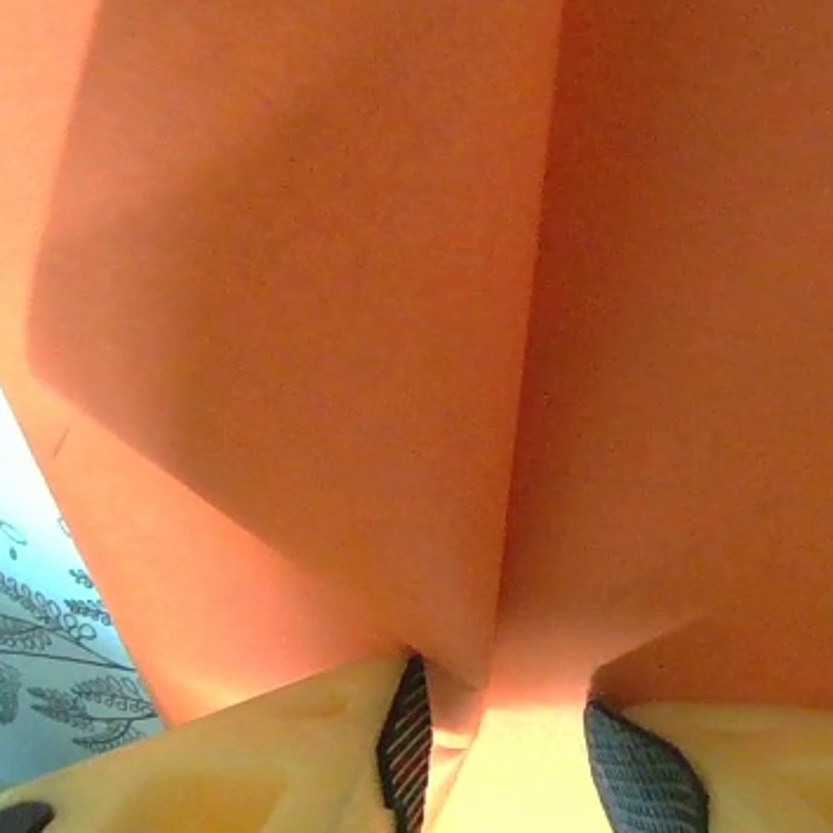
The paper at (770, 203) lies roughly 0.06m from the fingertips.
